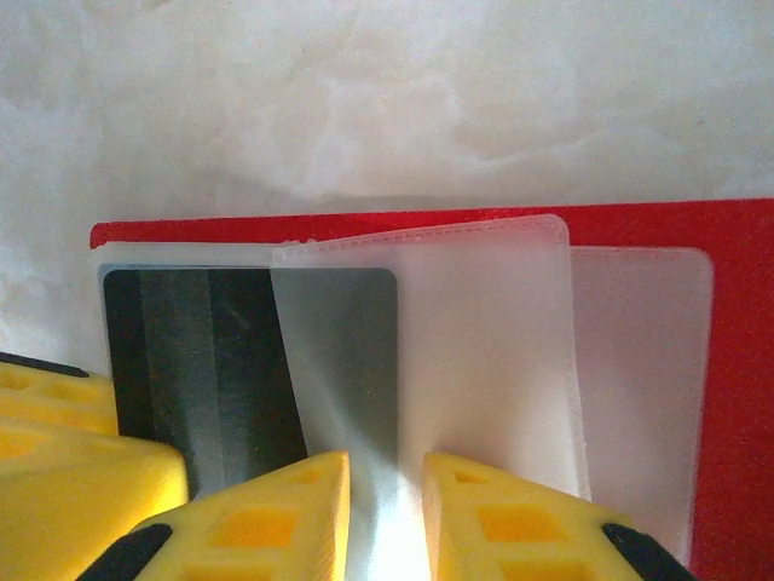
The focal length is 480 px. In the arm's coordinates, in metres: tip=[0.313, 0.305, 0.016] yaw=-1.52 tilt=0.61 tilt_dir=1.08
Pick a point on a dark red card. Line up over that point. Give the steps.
Dark red card: pixel (732, 230)
Where the gripper would land: (390, 475)
Error right in the picture ≈ 0.052 m
Error up in the picture ≈ 0.048 m
Picture right, in the arm's axes = (cos(yaw), sin(yaw)) = (cos(-1.52), sin(-1.52)) = (0.051, -0.999)
Picture up, in the arm's axes = (-sin(yaw), cos(yaw)) = (0.999, 0.051)
Move = error right · picture right + error up · picture up = 0.052 · (0.051, -0.999) + 0.048 · (0.999, 0.051) = (0.051, -0.049) m
Target = tip + move = (0.313, 0.305) + (0.051, -0.049) = (0.364, 0.256) m
Length of the move = √(0.051² + (-0.049)²) = 0.071 m
Lined up before moving (within 0.02 m)? 0.071 ≥ 0.02, so no
